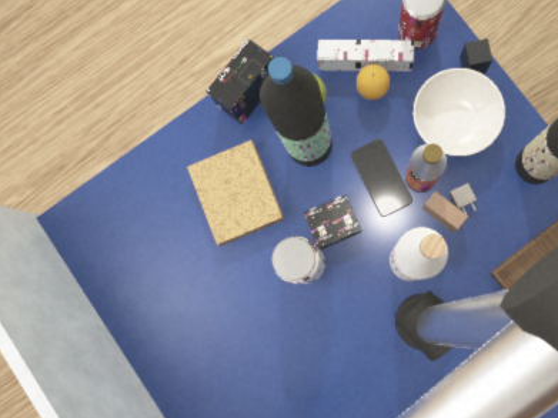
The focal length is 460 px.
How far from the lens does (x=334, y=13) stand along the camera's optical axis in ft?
3.100

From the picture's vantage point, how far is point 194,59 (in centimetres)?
184.8

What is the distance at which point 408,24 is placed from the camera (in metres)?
0.835

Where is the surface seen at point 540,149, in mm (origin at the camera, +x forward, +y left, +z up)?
(705, -424, 97)

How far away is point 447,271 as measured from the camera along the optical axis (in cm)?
81.5

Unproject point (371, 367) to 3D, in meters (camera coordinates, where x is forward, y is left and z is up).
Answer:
(0.812, -0.172, -0.293)

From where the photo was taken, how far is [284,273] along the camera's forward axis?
73.3 cm

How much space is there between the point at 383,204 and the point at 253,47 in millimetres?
370

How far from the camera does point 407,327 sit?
689 mm

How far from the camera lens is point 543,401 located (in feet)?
0.880

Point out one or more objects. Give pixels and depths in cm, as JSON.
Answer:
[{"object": "box", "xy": [241, 82], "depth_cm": 87.0}, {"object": "bottle", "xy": [413, 256], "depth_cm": 61.2}, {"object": "phone", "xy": [381, 177], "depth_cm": 86.1}]

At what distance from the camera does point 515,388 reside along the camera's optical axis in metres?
0.272

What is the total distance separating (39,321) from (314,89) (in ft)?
1.841

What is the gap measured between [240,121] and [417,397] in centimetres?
61.8
